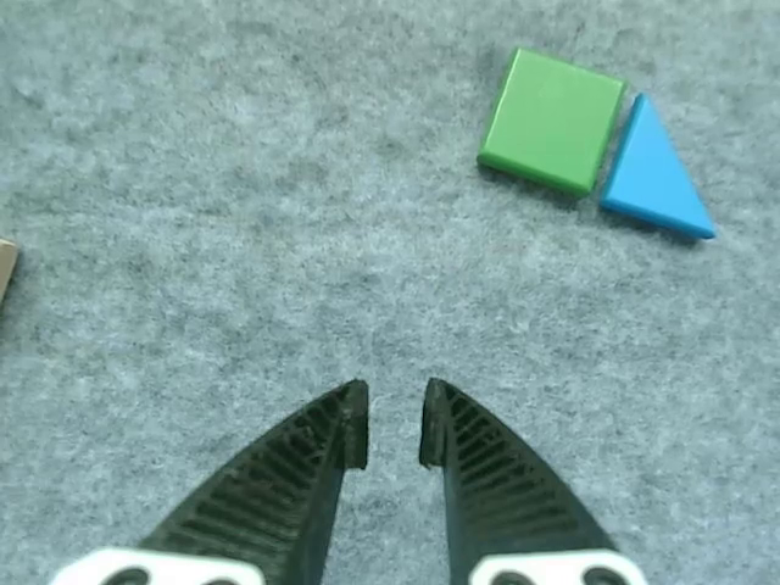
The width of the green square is 1.4 in.
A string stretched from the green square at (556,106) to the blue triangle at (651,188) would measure 1.5 in.
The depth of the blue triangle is 6.6 in.
